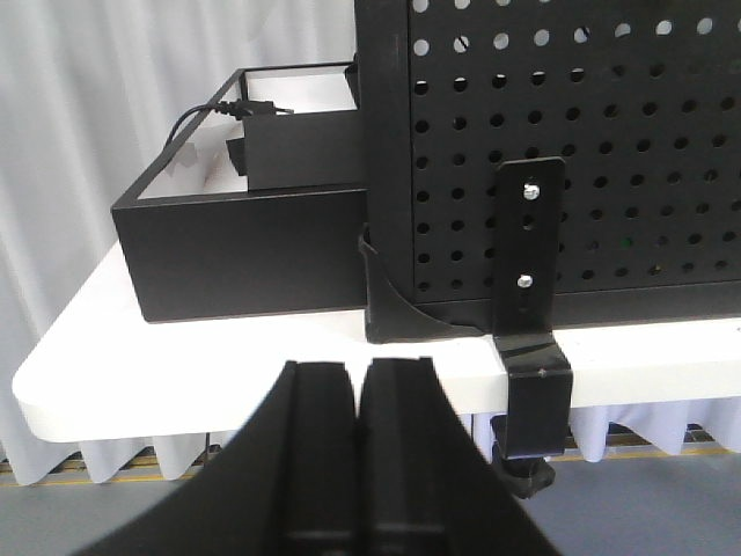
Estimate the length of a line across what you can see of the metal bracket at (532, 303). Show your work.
Actual size ≈ 14.6 cm
Edge pixels: (532, 160), (532, 458)
Size in the image = 458 − 160 = 298 px
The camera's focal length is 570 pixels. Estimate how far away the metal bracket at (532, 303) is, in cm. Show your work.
Depth = focal length × actual size / size in the image = 570 × 14.6 / 298 = 27.9 cm
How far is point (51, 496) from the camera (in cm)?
129.5
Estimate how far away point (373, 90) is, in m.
0.235
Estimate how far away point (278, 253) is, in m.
0.310
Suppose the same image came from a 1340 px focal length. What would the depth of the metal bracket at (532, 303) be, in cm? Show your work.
Depth = focal length × actual size / size in the image = 1340 × 14.6 / 298 = 65.7 cm
